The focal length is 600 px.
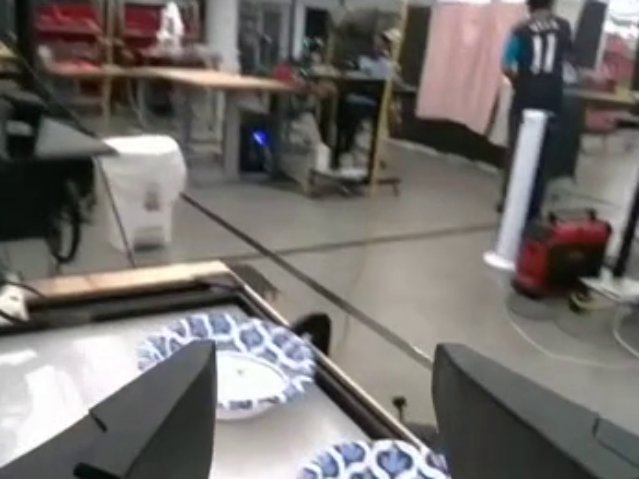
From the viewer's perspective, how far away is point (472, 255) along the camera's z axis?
338.7cm

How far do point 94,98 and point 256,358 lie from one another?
13.903ft

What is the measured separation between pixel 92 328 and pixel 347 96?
162.95 inches

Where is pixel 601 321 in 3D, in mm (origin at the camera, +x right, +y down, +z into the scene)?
(1226, 363, 2704)

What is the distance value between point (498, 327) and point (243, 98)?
9.427 feet

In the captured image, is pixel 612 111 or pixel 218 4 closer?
pixel 612 111

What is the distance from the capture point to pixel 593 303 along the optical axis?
2.88 meters

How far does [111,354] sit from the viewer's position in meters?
0.68

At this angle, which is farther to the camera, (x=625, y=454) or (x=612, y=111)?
(x=612, y=111)

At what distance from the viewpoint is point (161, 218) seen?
134.60 inches

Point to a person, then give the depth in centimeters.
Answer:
(536,61), 329.4 centimeters

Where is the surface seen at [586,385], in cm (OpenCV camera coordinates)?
(94.8, 52.6, 218.7)

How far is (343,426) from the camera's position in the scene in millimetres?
592

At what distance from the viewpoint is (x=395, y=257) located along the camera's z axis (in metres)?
3.25

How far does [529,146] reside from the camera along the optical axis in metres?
3.20

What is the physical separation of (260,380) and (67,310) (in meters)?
0.32

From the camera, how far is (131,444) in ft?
0.21

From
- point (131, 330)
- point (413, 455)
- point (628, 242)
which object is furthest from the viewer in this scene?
point (628, 242)
